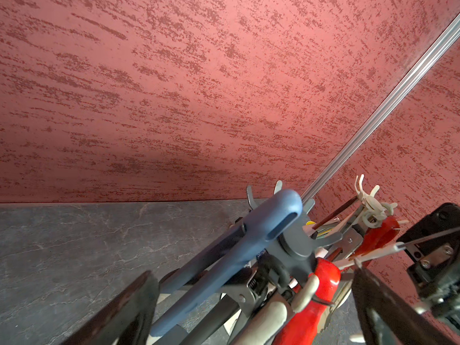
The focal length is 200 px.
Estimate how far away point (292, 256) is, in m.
0.14
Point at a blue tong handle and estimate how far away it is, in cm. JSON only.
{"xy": [248, 236], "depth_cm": 11.9}
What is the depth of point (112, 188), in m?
0.50
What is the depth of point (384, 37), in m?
0.53
